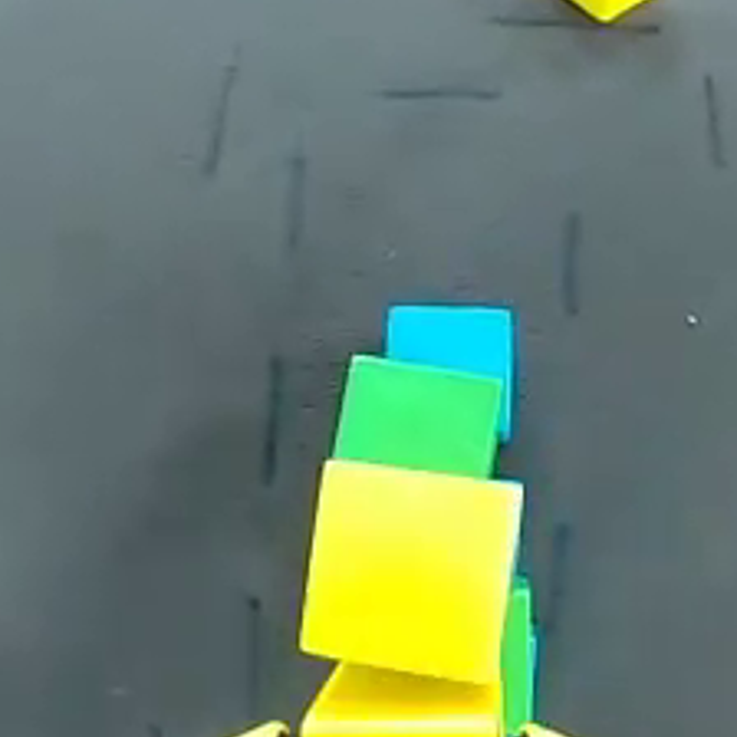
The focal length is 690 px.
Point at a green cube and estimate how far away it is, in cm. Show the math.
Position in the image: (409, 416)
Endpoints: (343, 405), (496, 429)
Size in pixels = √((496 - 343)² + (429 - 405)²) = 155 px
True size ≈ 3.0 cm
Distance = focal length · true size / size in pixels = 690 · 3.0 / 155 = 13.4 cm
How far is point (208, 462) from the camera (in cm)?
20.1
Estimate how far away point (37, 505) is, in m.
0.209
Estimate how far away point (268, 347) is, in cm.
20.1
